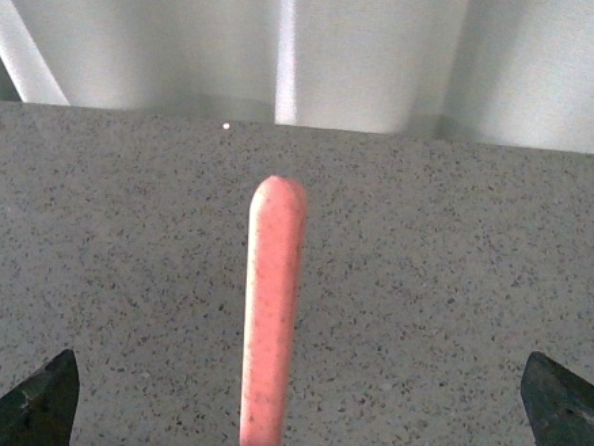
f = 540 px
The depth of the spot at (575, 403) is 88 mm.
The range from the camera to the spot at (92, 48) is 350 mm.
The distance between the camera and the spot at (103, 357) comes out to 272 mm.
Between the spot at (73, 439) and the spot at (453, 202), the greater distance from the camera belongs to the spot at (453, 202).
